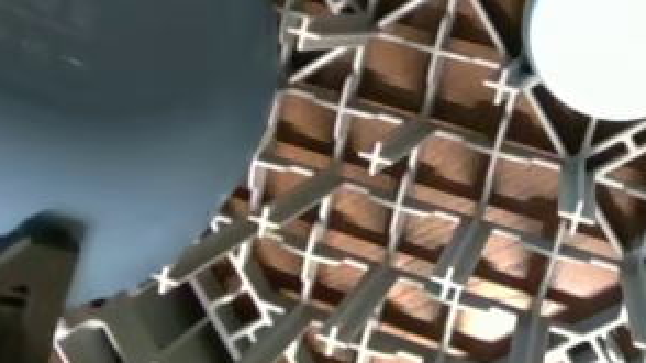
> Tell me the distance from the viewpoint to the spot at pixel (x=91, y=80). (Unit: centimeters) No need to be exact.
~20 centimeters
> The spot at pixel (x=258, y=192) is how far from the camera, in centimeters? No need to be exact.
~37 centimeters
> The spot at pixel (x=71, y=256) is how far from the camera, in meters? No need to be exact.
~0.20 meters
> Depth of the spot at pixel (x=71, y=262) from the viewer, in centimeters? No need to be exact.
~20 centimeters
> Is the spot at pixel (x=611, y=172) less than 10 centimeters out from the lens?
No
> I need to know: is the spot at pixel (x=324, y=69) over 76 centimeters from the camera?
No
